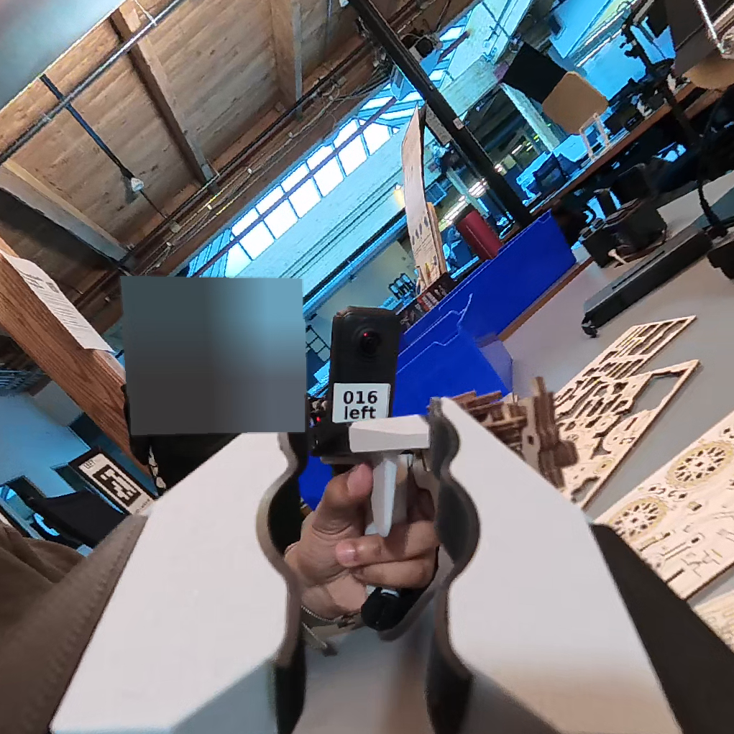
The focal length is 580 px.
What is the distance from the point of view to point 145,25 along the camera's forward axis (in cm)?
369.3

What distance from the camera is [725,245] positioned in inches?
17.77

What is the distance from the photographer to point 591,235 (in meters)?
0.870

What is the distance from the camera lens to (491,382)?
630 mm

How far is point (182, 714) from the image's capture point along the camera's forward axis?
0.059 m

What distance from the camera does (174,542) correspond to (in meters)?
0.085

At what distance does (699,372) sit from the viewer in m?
0.366

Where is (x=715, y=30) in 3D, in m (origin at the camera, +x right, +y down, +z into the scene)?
(0.222, -0.206, 0.403)

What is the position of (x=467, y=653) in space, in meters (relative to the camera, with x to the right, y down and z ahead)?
(0.013, 0.036, 0.067)

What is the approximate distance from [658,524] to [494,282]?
80.3cm

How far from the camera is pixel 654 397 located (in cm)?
37.8

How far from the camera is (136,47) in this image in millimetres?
4130

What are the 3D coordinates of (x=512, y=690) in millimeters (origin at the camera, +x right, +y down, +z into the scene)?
(17, 38, 62)
